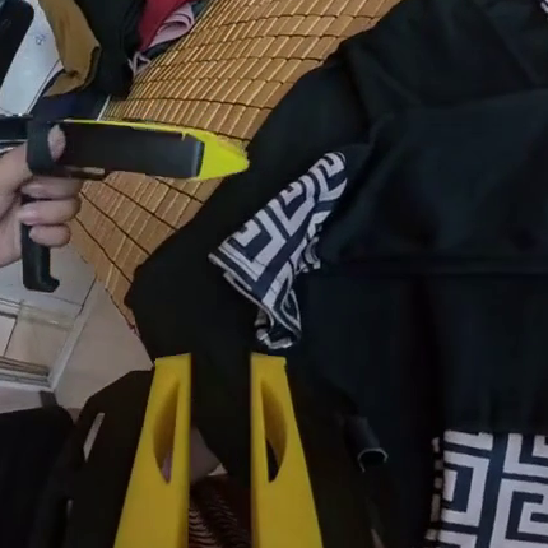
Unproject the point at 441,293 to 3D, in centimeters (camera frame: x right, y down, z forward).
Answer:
(9.8, 0.8, 20.0)

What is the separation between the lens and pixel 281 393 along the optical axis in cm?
9.6

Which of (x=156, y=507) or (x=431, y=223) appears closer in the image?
(x=156, y=507)

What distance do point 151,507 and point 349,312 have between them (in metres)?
0.184

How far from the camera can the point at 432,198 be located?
0.225 meters

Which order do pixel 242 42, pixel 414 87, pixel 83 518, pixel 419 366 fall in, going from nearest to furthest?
pixel 83 518 < pixel 419 366 < pixel 414 87 < pixel 242 42

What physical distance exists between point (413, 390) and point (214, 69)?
461 millimetres

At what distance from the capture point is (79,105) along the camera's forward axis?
612mm

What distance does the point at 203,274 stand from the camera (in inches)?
11.82

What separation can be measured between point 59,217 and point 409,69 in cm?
29.0

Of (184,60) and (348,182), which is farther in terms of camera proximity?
(184,60)

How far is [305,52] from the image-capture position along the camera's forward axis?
0.362 m

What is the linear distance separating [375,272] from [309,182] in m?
0.070

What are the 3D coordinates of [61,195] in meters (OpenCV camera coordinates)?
(-0.129, -0.055, 0.200)

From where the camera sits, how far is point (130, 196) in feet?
1.475

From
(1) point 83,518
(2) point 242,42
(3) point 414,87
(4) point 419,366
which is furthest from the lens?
(2) point 242,42

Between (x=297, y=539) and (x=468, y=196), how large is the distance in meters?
0.220

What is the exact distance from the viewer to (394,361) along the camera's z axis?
199 mm

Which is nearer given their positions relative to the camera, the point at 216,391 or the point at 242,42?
the point at 216,391

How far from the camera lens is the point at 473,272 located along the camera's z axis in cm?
19.5

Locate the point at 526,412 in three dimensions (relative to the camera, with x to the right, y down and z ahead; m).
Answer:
(0.133, 0.061, 0.151)

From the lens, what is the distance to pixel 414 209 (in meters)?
0.228

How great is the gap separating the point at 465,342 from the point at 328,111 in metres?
0.214
